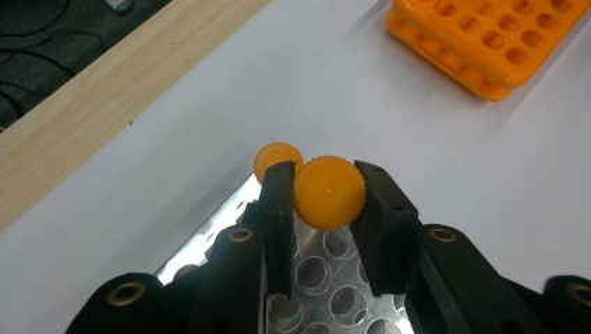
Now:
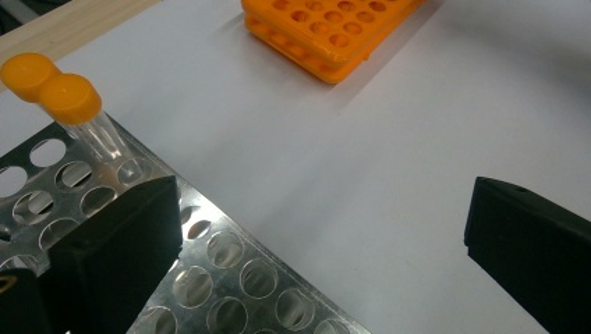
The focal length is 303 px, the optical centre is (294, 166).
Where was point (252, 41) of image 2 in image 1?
[391, 42]
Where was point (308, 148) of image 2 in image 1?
[463, 177]
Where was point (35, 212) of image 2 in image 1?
hidden
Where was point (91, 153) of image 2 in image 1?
[295, 217]
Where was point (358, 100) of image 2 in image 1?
[516, 119]
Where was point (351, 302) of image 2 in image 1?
out of view
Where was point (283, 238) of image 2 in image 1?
hidden
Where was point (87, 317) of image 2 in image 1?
on the gripper
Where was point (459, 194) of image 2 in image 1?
out of view
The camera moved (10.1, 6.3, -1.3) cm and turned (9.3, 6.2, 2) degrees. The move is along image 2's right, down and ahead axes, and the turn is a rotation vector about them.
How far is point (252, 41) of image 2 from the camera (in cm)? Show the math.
In image 1: (391, 42)
Lens distortion: small
With the camera's turn undone = (391, 42) rotated by (-9.3, -6.2, -2) degrees = (349, 96)
Shift in x = 349 − 252 = 97 px
Pixels from centre = 349 − 294 = 55 px
Depth = (focal length × move right − pixels from centre × move ahead) ÷ shift = (303 × 10.1 − 55 × (-1.3)) ÷ 97 = (3060.3 − (-71.5)) ÷ 97 = 3131.8 ÷ 97 = 32.3 cm
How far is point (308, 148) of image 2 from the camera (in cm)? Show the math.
In image 1: (463, 177)
Lens distortion: small
With the camera's turn undone = (463, 177) rotated by (-9.3, -6.2, -2) degrees = (426, 220)
Shift in x = 426 − 308 = 118 px
Pixels from centre = 426 − 294 = 132 px
Depth = (focal length × move right − pixels from centre × move ahead) ÷ shift = (303 × 10.1 − 132 × (-1.3)) ÷ 118 = (3060.3 − (-171.6)) ÷ 118 = 3231.9 ÷ 118 = 27.4 cm
